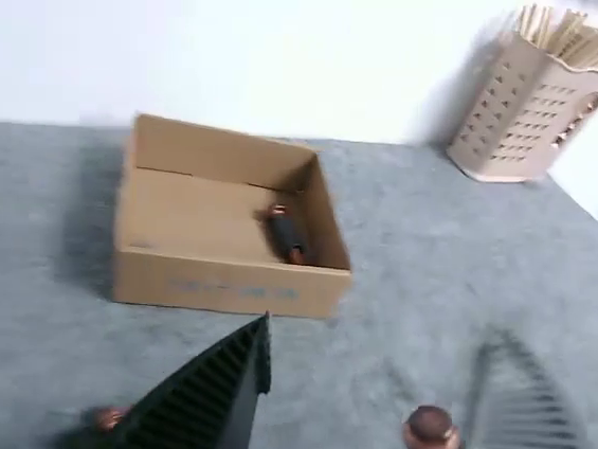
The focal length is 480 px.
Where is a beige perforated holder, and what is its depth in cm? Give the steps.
Pixel: (538, 95)
Edges: (496, 181), (563, 63)
Span in the image = √((563 - 496)² + (181 - 63)²) = 136 px
Physical span ≈ 15.2 cm
Distance from the camera = focal length × physical span / span in the image = 480 × 15.2 / 136 = 53.6 cm
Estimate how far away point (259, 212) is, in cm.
41.6
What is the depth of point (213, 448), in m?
0.085
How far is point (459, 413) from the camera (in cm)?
33.4
